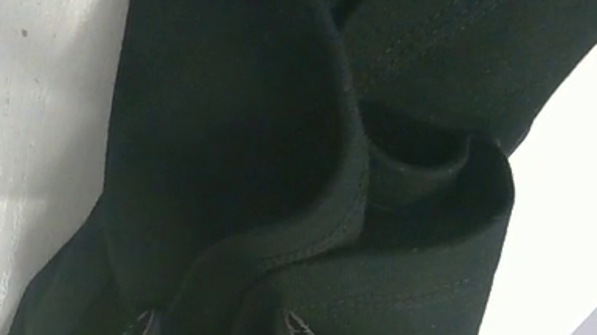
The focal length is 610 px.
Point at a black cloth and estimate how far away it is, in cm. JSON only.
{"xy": [349, 39], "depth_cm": 12.3}
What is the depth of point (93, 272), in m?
0.158
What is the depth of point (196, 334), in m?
0.140
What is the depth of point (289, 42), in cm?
11.8
